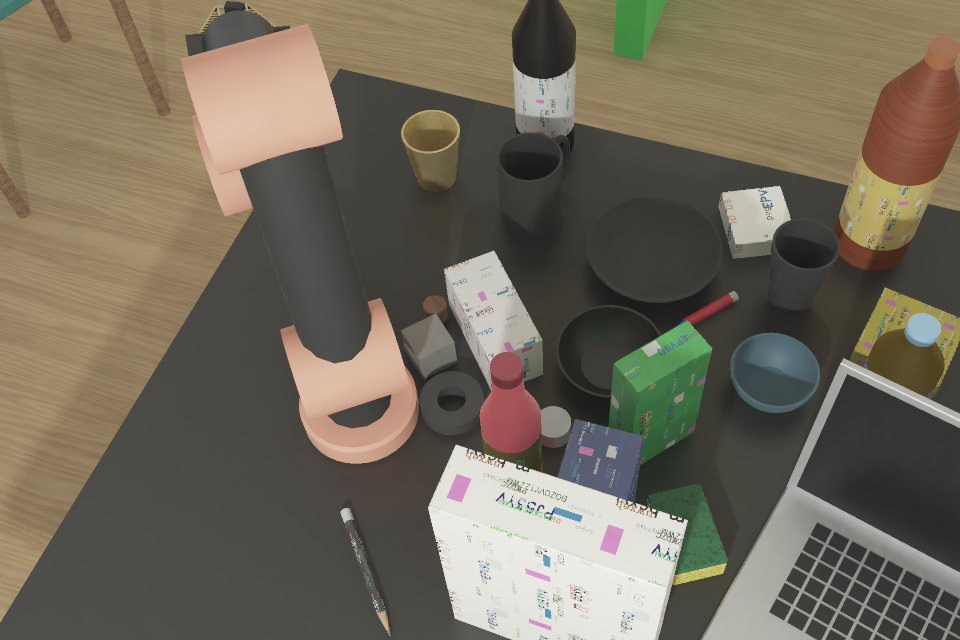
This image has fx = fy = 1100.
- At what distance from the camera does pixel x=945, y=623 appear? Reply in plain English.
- The range from the camera to pixel x=945, y=623 is 1.06 metres.
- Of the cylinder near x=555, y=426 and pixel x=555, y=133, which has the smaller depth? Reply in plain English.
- Comparing the cylinder near x=555, y=426 with pixel x=555, y=133, the nearer to the camera is the cylinder near x=555, y=426.
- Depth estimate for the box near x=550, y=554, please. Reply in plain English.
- From the look of it, the box near x=550, y=554 is 0.86 metres from the camera.
